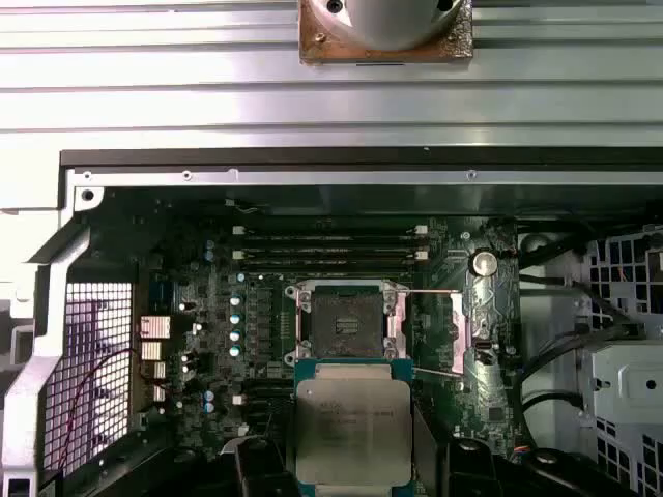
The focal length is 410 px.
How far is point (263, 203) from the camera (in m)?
0.328
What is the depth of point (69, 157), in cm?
20.0
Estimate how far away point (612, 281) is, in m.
0.316
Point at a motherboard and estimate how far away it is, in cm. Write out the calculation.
Pixel: (256, 292)
Edge pixels: (141, 334), (518, 330)
Size in pixels = √((518 − 141)² + (334 − 330)²) = 377 px
Actual size ≈ 30.0 cm
Depth = focal length × actual size ÷ size in pixels = 410 × 30.0 ÷ 377 = 32.6 cm
